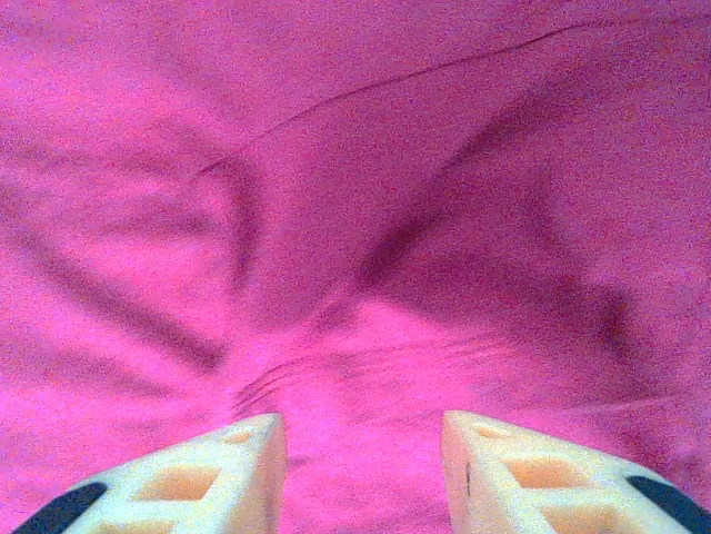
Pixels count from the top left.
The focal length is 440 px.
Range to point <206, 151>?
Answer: In camera coordinates, point <206, 151> has a depth of 15.8 cm.
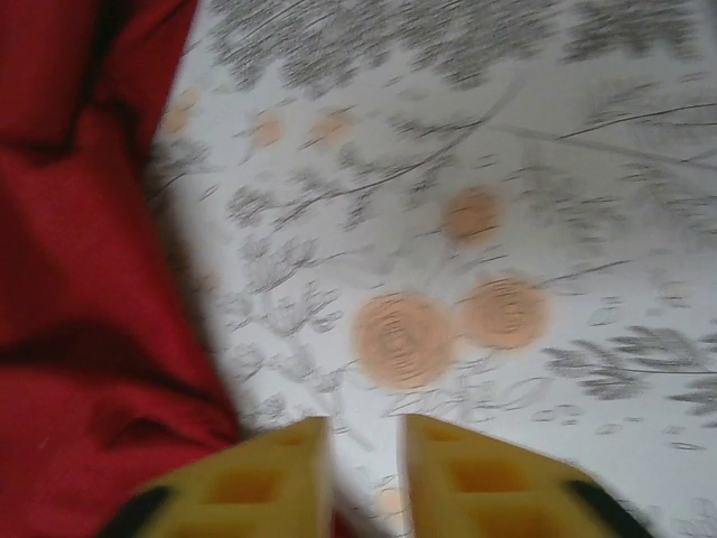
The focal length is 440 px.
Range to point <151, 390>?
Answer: In camera coordinates, point <151, 390> has a depth of 18.0 cm.
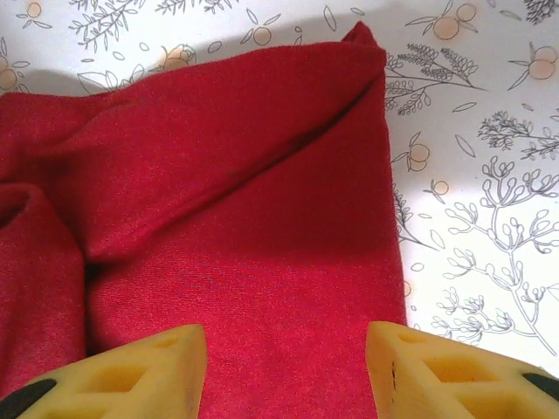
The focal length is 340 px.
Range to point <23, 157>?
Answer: In camera coordinates, point <23, 157> has a depth of 15.9 cm.
